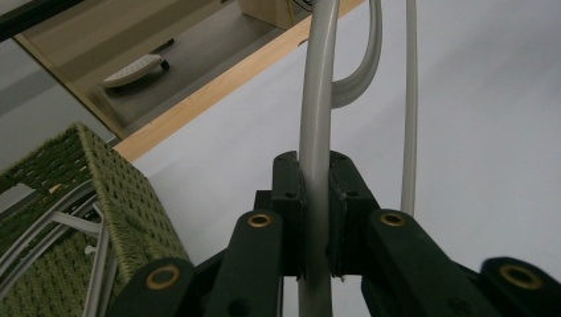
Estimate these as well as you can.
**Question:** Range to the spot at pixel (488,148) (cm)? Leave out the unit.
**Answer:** 29.4

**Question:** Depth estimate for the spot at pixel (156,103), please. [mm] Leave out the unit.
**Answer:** 1572

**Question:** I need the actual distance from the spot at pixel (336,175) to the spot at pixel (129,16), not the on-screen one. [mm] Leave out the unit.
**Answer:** 1414

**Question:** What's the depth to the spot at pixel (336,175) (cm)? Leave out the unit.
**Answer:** 8.9

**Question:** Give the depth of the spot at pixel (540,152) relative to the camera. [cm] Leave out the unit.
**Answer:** 27.8

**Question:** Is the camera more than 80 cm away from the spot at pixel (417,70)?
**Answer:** No.

